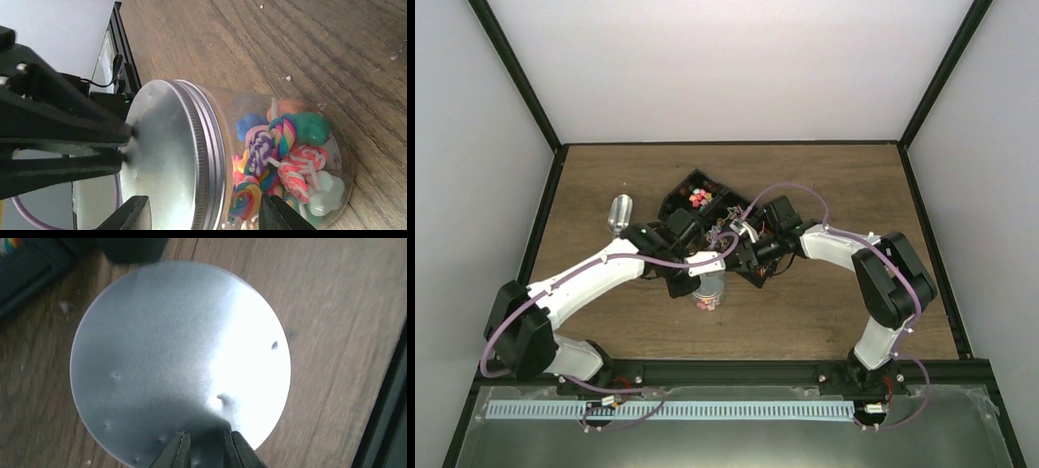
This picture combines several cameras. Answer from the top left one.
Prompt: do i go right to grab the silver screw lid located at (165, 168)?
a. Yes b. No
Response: b

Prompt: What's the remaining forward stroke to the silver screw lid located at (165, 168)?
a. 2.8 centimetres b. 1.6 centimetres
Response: a

